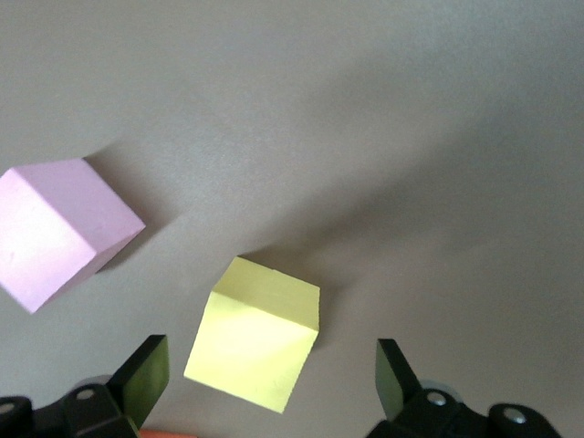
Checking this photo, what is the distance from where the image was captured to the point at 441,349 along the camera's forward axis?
0.844 ft

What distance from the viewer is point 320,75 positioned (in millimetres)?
217

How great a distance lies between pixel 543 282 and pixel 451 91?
0.474 feet

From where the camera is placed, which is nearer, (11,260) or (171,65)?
(11,260)

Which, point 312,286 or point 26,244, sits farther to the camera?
point 312,286

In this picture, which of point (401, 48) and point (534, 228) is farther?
point (534, 228)

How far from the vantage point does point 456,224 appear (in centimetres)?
23.4

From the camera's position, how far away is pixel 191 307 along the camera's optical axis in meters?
0.262

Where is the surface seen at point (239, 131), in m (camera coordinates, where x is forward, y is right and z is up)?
(0.229, -0.036, 0.059)

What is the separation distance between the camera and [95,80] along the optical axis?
8.92 inches

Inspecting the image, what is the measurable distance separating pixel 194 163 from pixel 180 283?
0.088 m

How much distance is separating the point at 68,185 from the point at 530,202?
0.289 meters

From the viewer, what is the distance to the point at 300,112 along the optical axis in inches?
8.79

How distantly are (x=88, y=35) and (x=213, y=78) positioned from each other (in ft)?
0.270

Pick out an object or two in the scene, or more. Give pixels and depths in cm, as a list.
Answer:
- yellow cube (255, 332): 19.9 cm

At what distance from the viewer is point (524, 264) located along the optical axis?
23.8 cm

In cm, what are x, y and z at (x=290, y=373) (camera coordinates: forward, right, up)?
(20.3, -0.2, -8.7)

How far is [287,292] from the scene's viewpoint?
226 mm
